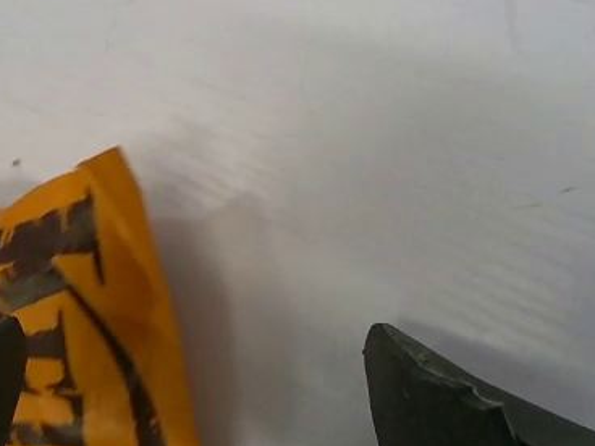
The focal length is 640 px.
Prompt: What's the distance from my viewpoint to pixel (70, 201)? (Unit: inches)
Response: approximately 6.4 in

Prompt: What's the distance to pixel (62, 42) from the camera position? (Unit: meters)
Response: approximately 0.222 m

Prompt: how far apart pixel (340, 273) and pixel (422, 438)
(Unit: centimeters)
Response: approximately 6.1 cm

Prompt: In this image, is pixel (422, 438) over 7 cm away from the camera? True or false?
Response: true

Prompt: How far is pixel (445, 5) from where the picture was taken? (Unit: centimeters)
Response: approximately 16.5 cm

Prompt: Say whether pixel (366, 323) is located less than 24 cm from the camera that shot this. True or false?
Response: true

